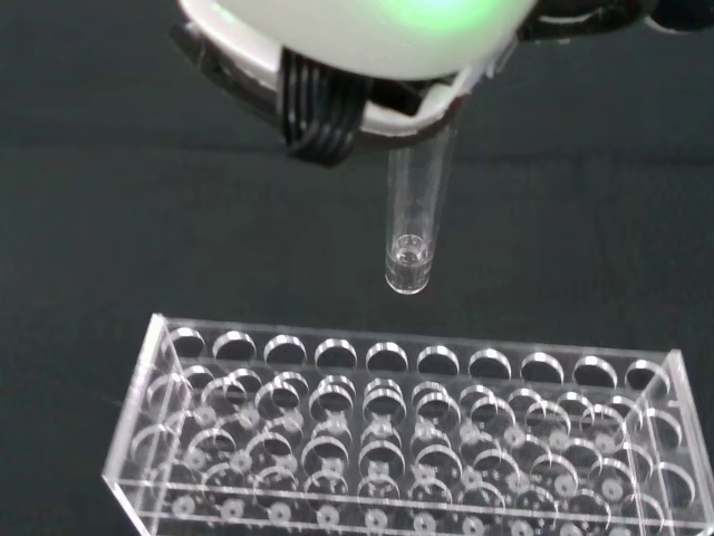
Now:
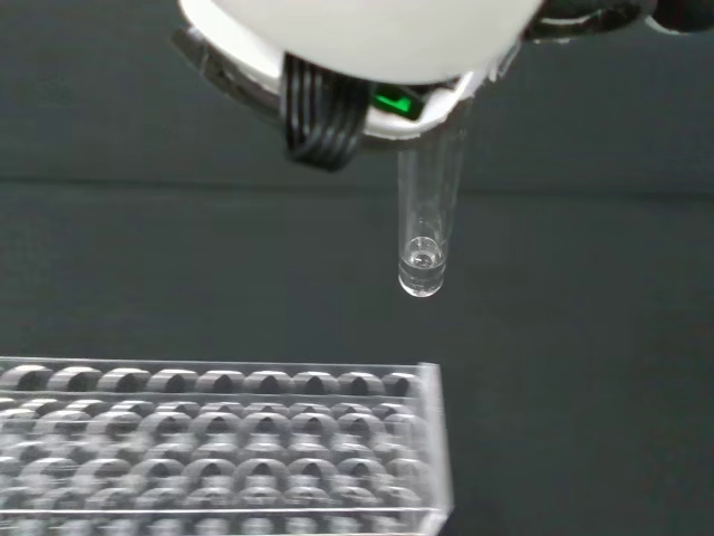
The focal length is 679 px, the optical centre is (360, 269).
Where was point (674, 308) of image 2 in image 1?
out of view
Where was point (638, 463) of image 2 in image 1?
out of view
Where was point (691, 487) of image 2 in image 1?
out of view
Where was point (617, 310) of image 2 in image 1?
out of view
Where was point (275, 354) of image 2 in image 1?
[467, 335]
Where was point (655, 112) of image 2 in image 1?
out of view
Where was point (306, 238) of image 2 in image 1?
[491, 212]
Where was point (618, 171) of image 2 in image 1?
out of view
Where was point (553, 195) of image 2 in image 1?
out of view
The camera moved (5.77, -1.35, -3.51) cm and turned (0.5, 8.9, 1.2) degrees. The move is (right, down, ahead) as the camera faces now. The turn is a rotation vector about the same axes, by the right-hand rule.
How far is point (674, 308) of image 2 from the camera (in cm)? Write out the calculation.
In image 1: out of view, so can't triangulate
Estimated depth ≈ 52.5 cm
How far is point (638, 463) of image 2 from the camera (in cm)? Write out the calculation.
In image 1: out of view, so can't triangulate
Estimated depth ≈ 43.6 cm
